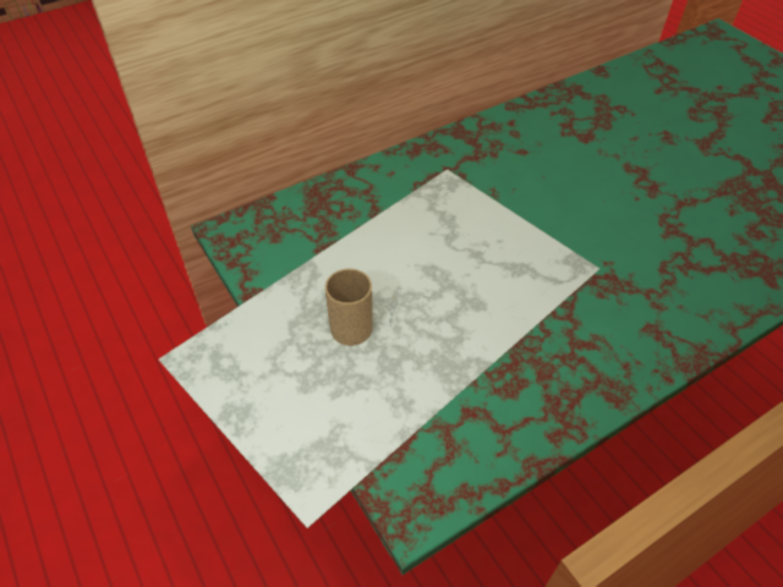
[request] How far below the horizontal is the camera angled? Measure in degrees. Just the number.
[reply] 51
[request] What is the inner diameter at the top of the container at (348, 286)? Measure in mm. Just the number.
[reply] 63
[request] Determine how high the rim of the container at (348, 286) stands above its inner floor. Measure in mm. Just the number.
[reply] 103
